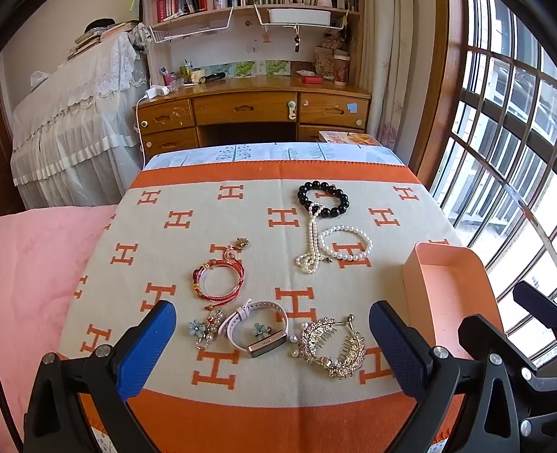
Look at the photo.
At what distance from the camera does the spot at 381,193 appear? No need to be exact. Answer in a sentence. From the viewpoint of this photo, the spot at 381,193 is 16 inches away.
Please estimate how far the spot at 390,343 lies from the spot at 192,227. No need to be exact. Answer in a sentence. The spot at 390,343 and the spot at 192,227 are 13 inches apart.
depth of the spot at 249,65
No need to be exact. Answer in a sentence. The spot at 249,65 sits 48 inches from the camera.
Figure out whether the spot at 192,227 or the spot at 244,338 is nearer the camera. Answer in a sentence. The nearer to the camera, of the spot at 244,338 and the spot at 192,227, is the spot at 244,338.
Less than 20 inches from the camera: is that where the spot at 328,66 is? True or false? False.
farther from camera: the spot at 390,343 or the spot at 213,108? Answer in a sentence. Checking the spot at 390,343 against the spot at 213,108, the farther from the camera turns out to be the spot at 213,108.
